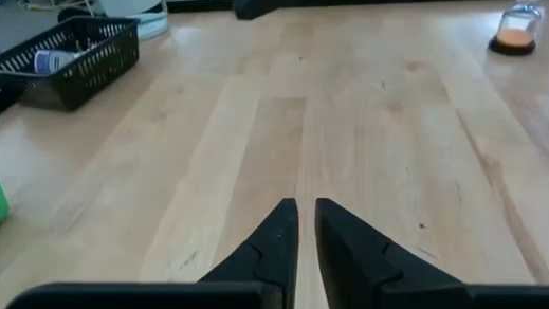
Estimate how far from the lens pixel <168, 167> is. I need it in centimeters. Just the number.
29

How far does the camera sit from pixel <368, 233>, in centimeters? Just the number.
8

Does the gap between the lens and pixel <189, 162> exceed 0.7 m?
nope

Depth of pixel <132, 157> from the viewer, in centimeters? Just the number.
30

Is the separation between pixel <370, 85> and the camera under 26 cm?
nope

